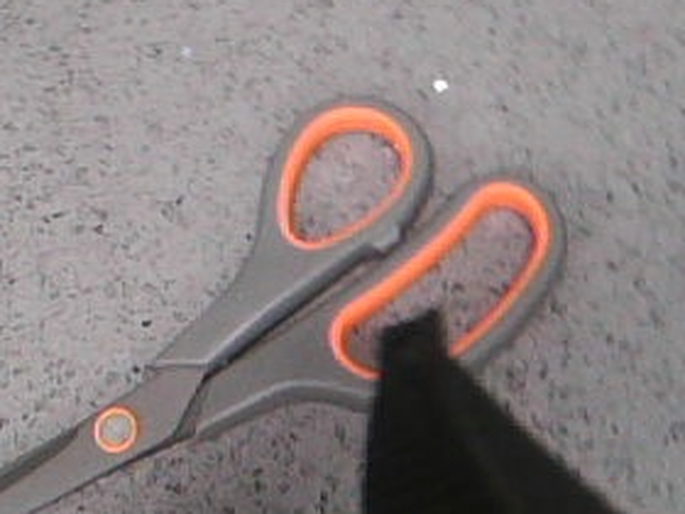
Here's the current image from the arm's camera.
Length of the straight line joining pixel (661, 277) and pixel (309, 490)? Give it in inches. Return JSON.
Answer:
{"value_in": 4.0}
Length of the straight line joining pixel (236, 287) and pixel (140, 309)? Give it in inches. Return JSON.
Answer:
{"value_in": 1.1}
Length of the straight line joining pixel (444, 290) and pixel (573, 265)? Give it in inches. Return JSON.
Answer:
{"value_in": 1.3}
I'd like the distance from the camera to pixel (444, 290). Give it in inches. Return JSON.
Answer:
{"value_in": 12.4}
Let me know the depth of pixel (236, 287). Give it in inches. Return JSON.
Answer:
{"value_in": 12.0}
camera to pixel (661, 277) distance pls
Give it in inches. Return JSON.
Answer:
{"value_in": 12.4}
Looking at this photo, what's the depth of pixel (140, 309)? Give it in inches. Return JSON.
Answer:
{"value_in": 12.3}
I want to know how far pixel (583, 380) is from the camera. Give it in inches. Return JSON.
Answer:
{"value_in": 12.0}
